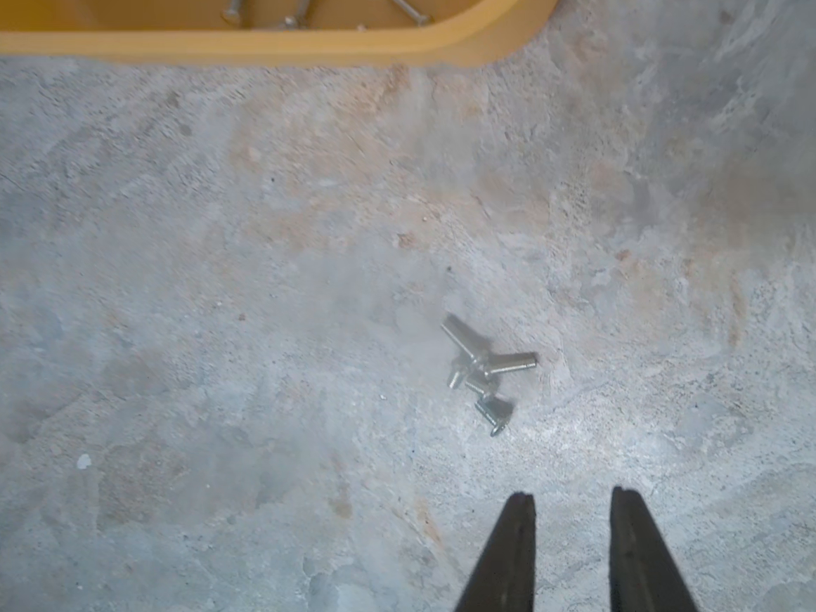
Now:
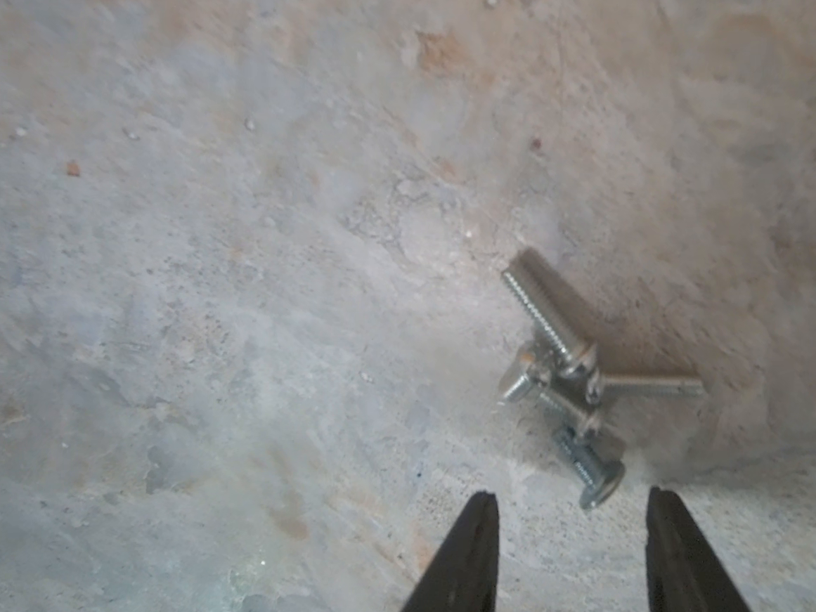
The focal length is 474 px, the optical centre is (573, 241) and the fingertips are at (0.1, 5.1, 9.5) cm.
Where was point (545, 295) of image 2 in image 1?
[460, 331]
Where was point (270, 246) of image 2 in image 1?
[336, 336]
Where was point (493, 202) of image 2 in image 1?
[434, 296]
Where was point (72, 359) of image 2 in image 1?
[223, 424]
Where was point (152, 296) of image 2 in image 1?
[273, 375]
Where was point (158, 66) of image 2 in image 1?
[289, 264]
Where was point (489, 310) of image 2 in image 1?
[438, 346]
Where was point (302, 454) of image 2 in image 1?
[349, 454]
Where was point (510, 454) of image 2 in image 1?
[458, 425]
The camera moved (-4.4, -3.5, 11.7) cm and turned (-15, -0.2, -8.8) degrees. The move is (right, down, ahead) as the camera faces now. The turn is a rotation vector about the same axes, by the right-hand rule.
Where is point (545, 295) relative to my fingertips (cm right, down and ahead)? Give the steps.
In image 1: (460, 331)
Lens distortion: small, but non-square pixels can throw off triangulation
Estimated depth ≈ 9.2 cm
Right of the camera = (x − centre x) × depth ÷ focal length = (545 − 573) × 9.2 ÷ 474 = -0.5 cm
Down from the camera = (y − centre y) × depth ÷ focal length = (295 − 241) × 9.2 ÷ 474 = 1.0 cm
Offset = (right, down, depth) − fingertips = (-0.5, 1.0, 9.2) − (0.1, 5.1, 9.5) = (-0.6, -4.1, -0.3) cm
Between the fingers? no
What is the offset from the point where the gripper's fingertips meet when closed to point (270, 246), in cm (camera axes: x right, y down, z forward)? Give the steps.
In image 1: (336, 336)
Lens distortion: small, but non-square pixels can throw off triangulation
Estimated depth ≈ 10.2 cm
Right of the camera = (x − centre x) × depth ÷ focal length = (270 − 573) × 10.2 ÷ 474 = -6.5 cm
Down from the camera = (y − centre y) × depth ÷ focal length = (246 − 241) × 10.2 ÷ 474 = 0.1 cm
Offset = (right, down, depth) − fingertips = (-6.5, 0.1, 10.2) − (0.1, 5.1, 9.5) = (-6.6, -5.0, 0.7) cm
Between the fingers? no
